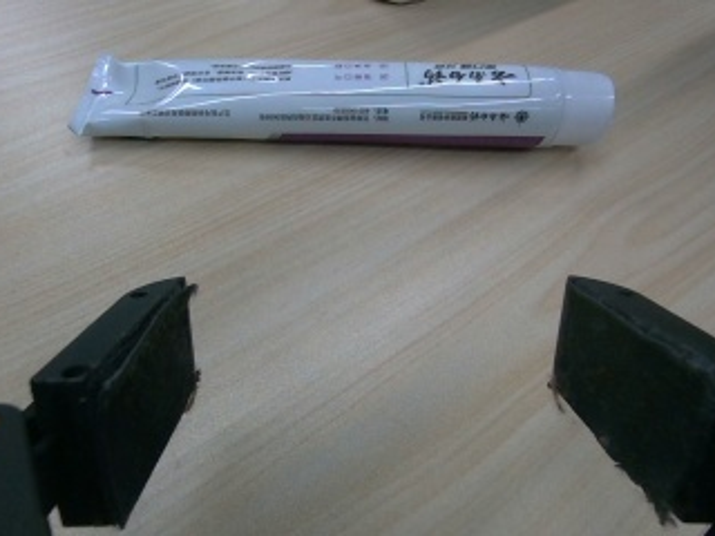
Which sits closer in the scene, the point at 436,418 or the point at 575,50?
the point at 436,418

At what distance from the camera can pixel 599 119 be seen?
183 mm

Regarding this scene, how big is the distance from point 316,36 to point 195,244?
13.3 cm

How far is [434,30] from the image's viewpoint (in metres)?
0.247

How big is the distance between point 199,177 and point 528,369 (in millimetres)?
126

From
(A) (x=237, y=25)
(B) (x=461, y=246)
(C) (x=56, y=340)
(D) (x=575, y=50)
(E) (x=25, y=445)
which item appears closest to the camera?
(E) (x=25, y=445)

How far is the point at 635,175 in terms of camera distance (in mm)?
201

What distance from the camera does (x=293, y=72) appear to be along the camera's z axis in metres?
0.181

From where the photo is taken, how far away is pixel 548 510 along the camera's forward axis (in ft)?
0.400

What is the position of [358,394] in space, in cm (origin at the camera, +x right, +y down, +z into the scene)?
(0.0, 3.5, 13.3)

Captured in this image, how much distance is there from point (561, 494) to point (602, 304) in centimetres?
6.9

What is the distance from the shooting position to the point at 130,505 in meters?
0.070

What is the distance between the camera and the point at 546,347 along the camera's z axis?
0.489 ft

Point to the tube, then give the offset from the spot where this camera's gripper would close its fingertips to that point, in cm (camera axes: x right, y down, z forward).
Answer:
[334,103], offset (-1.3, -6.7, 6.1)

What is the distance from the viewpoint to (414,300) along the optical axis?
6.02 inches

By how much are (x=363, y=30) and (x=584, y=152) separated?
120 mm

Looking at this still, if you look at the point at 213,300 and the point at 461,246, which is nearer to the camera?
the point at 213,300

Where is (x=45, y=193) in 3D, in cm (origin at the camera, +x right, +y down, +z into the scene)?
(-10.6, -2.5, 15.9)
